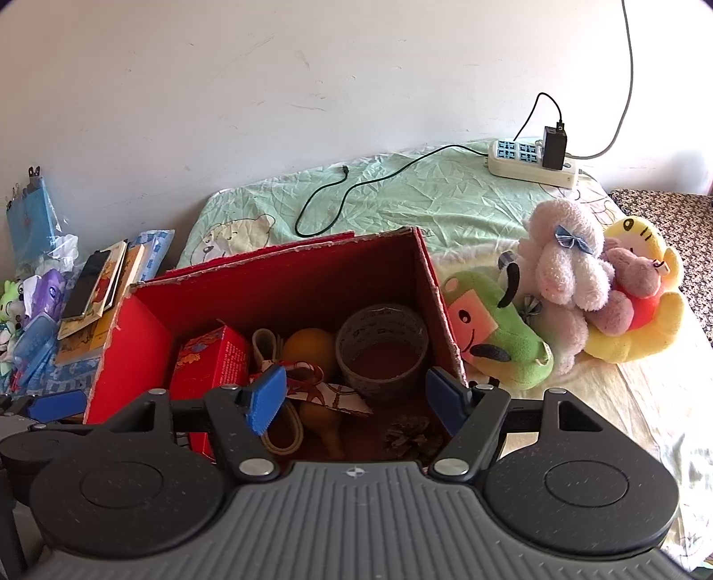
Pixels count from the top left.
Q1. what depth is the spot at (x=512, y=102) at
No need to be exact.
A1. ~544 mm

Q2. I need to know which of the spot at (x=406, y=321) and the spot at (x=531, y=147) is farther from the camera.
A2. the spot at (x=531, y=147)

Q3. Which has the lower depth value, the spot at (x=546, y=424) or the spot at (x=243, y=269)?
A3. the spot at (x=546, y=424)

Q4. Depth reading at the spot at (x=372, y=333)? No need to be exact.
A4. ~330 mm

Q5. distance from the spot at (x=546, y=424) to the spot at (x=406, y=321)? No need to be exact.
A5. ~242 mm

Q6. The spot at (x=428, y=345) — depth? No need to be exact.
A6. ~272 mm

